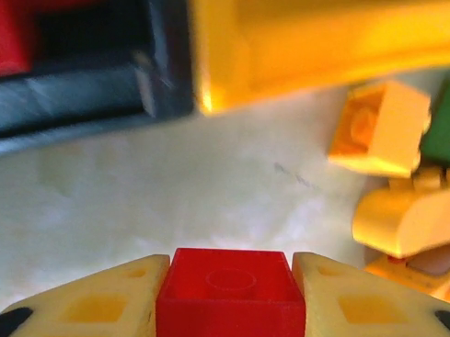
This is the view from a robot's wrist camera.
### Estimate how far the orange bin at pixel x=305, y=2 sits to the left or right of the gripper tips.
Roughly 32 millimeters to the right.

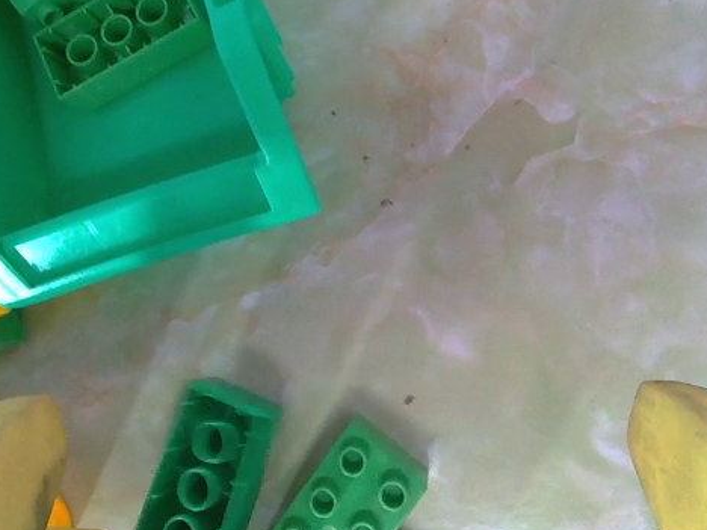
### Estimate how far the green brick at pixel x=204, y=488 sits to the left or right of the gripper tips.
Roughly 46 millimeters to the left.

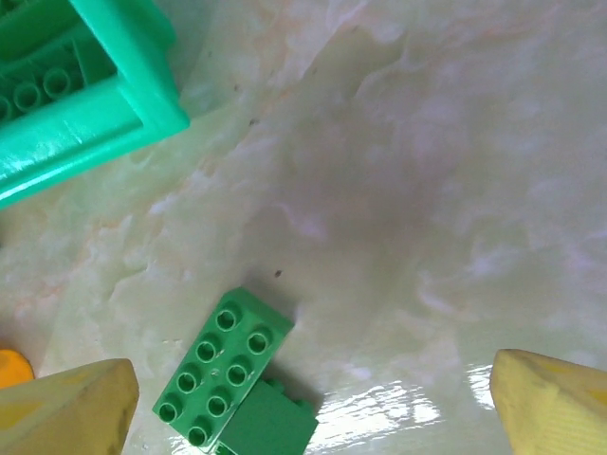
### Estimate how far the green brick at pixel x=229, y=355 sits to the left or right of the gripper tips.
Roughly 34 millimeters to the left.

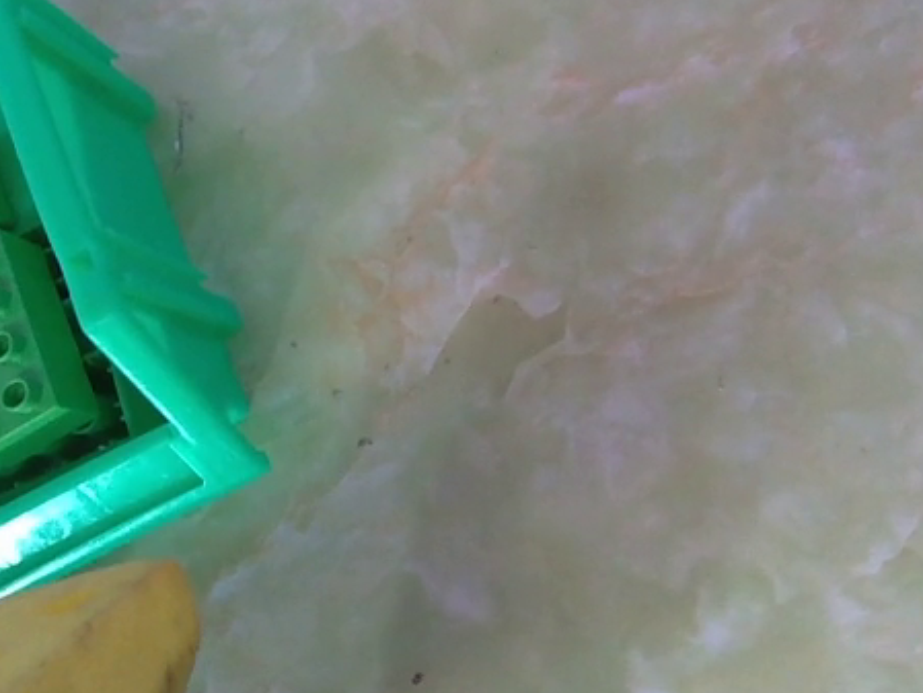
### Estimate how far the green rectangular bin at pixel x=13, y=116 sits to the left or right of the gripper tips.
Roughly 143 millimeters to the left.

